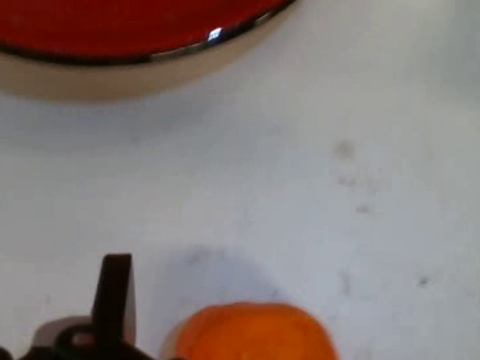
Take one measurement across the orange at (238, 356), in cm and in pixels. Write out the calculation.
Real span ~ 5.7 cm
Opposite edges: (174, 356), (337, 356)
Span in the image = 337 - 174 = 163 px
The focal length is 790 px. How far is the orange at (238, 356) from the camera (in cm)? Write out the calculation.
Depth = focal length * real span / span in the image = 790 * 5.7 / 163 = 27.6 cm
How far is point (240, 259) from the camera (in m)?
0.323
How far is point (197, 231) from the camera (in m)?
0.326
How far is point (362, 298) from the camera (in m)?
0.320
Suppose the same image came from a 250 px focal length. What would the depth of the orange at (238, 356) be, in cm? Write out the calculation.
Depth = focal length * real span / span in the image = 250 * 5.7 / 163 = 8.7 cm
